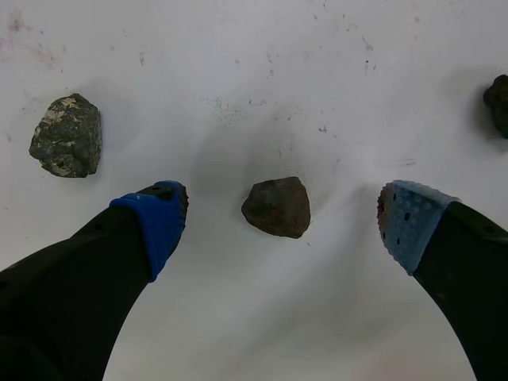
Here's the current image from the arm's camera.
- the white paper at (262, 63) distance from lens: 11 centimeters
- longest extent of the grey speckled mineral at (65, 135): 3 centimeters
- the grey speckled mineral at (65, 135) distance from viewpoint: 10 centimeters
